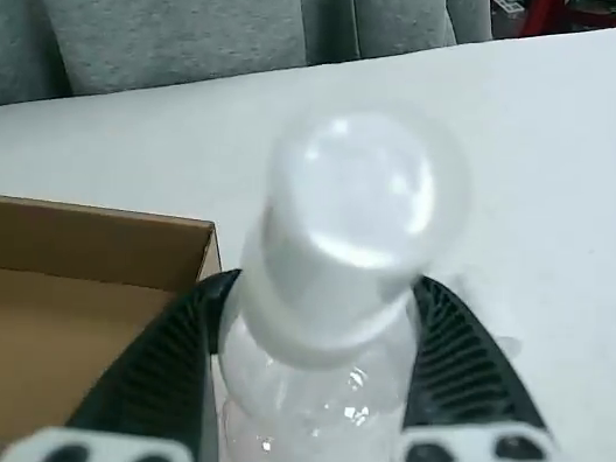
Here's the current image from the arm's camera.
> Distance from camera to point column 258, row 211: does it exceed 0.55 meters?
no
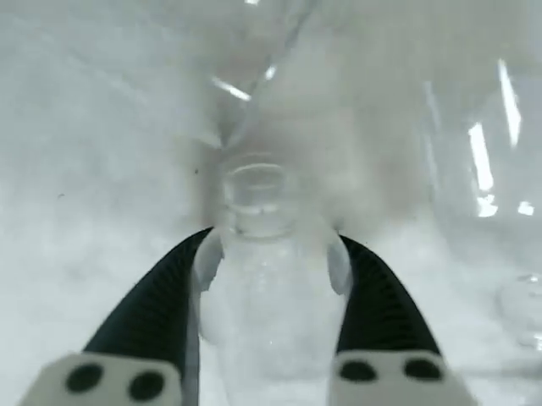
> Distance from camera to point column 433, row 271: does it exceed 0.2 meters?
no
